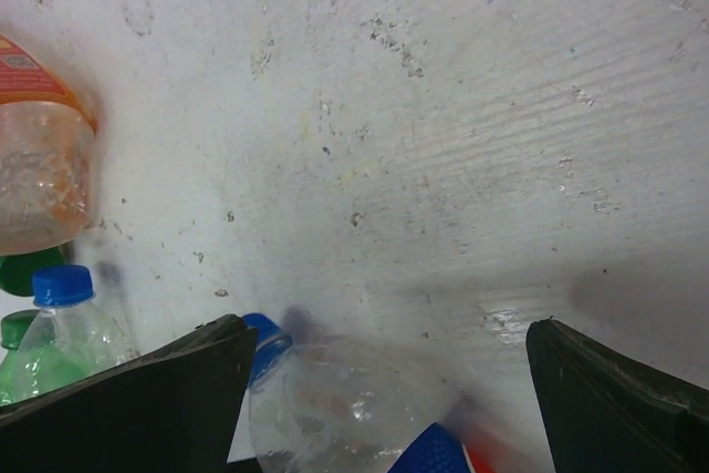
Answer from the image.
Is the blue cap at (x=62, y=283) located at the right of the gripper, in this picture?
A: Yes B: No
B
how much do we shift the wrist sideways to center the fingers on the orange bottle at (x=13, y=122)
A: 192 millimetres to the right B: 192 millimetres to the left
B
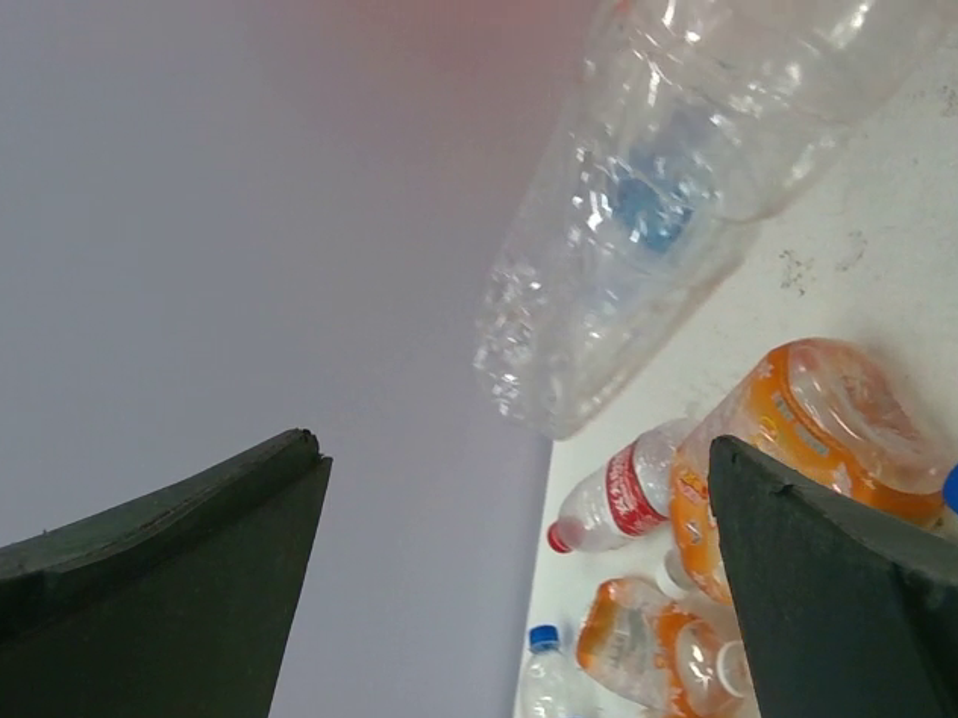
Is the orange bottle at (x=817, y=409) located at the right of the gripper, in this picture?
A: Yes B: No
A
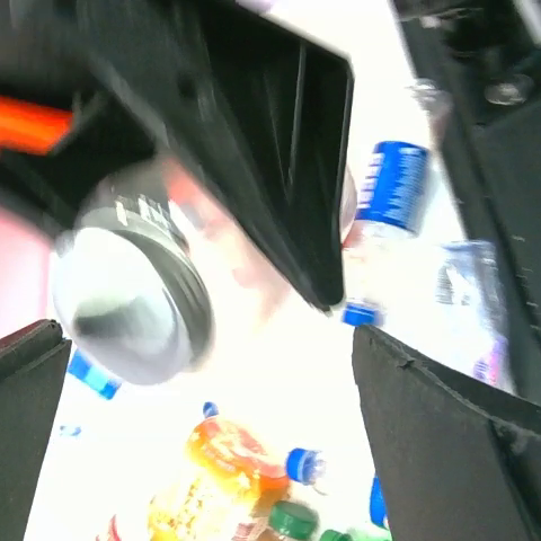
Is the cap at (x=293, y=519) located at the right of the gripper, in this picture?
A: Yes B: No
A
